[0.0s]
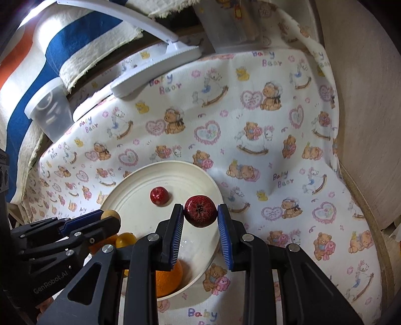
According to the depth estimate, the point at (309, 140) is 0.190 m from the camera.
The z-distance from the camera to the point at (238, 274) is 0.115 m.
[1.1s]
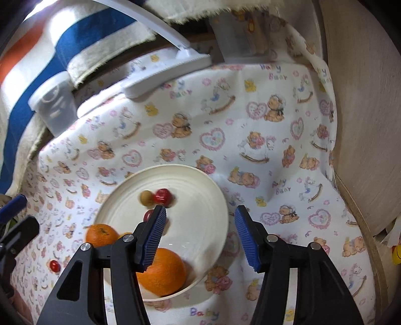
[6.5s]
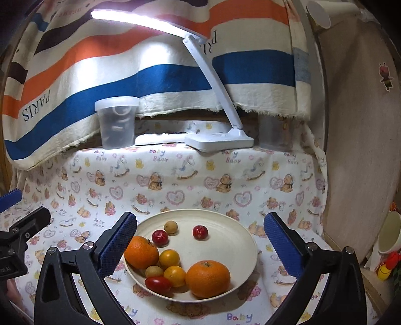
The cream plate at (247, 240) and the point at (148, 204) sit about 0.199 m from each other.
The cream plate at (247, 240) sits 0.214 m from the camera.
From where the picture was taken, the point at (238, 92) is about 0.248 m away.
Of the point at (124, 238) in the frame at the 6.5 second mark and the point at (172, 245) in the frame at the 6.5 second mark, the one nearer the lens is the point at (124, 238) in the frame at the 6.5 second mark.
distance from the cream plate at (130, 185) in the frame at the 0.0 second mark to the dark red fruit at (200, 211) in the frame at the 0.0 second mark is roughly 0.163 m
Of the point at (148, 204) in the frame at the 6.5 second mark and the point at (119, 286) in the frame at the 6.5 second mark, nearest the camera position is the point at (119, 286) in the frame at the 6.5 second mark.
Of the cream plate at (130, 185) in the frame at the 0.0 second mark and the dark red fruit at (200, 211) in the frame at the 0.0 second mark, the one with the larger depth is the cream plate.
